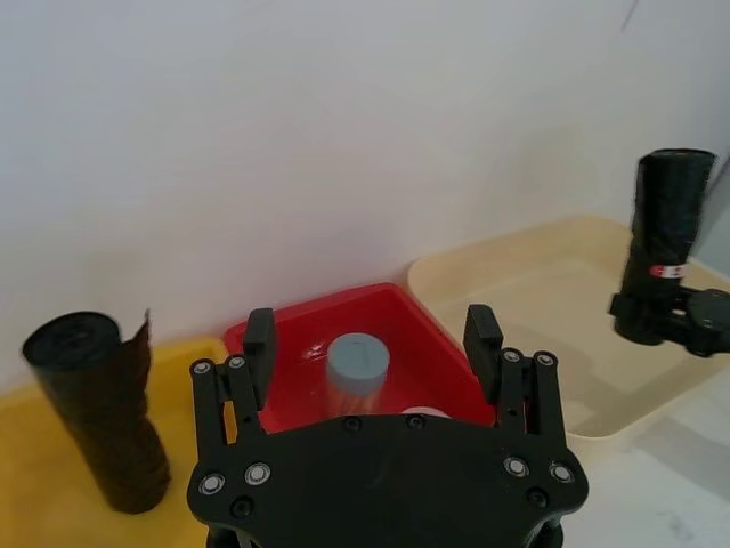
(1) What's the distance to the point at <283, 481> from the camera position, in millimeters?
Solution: 102 millimeters
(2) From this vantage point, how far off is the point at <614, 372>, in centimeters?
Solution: 53.2 centimeters
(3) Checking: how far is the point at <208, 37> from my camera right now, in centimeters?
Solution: 28.5 centimeters
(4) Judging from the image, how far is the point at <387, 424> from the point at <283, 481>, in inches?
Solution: 1.1 inches
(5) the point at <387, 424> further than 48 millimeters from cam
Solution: Yes
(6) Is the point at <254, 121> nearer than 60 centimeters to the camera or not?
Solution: Yes
